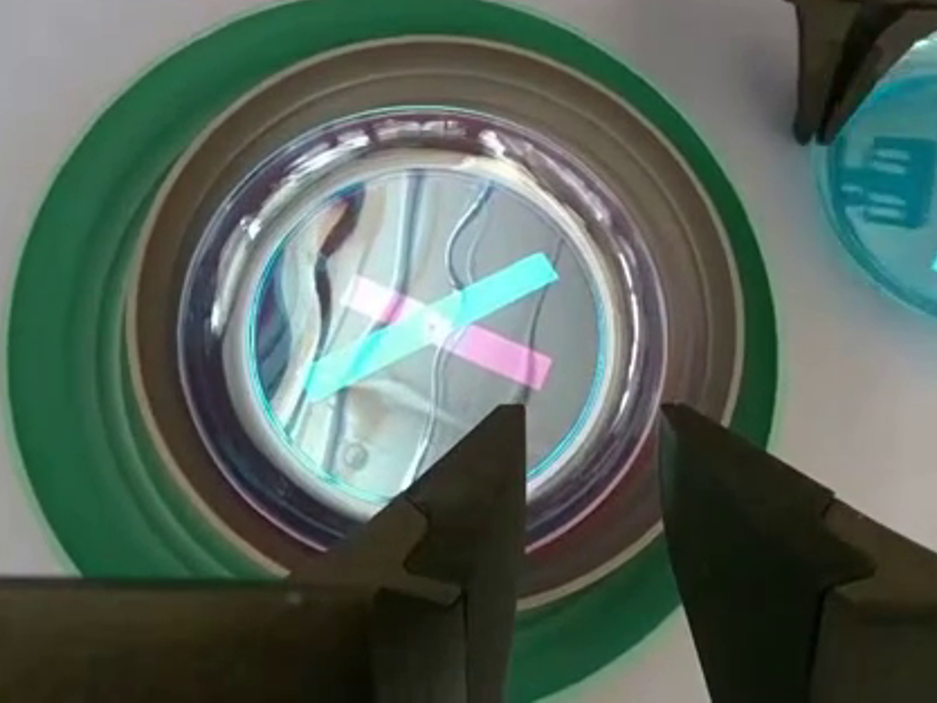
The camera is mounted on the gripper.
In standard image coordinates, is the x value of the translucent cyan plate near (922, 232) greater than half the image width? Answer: yes
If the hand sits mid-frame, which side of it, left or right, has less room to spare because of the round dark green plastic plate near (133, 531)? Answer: left
